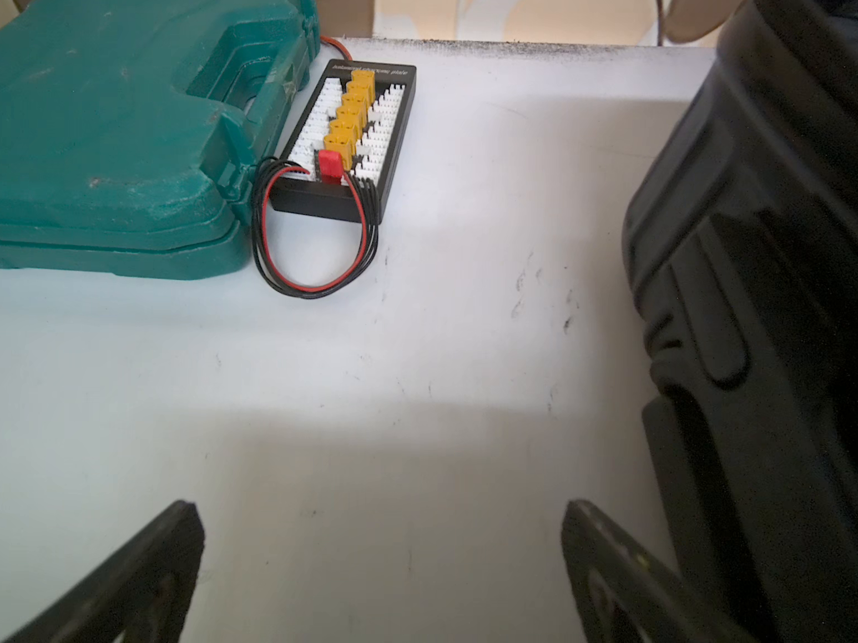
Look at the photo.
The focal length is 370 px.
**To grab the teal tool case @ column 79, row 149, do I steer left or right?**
left

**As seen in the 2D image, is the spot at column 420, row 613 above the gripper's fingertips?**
no

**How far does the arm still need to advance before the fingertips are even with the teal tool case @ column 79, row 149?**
around 112 mm

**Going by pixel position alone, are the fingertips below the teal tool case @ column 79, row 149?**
yes

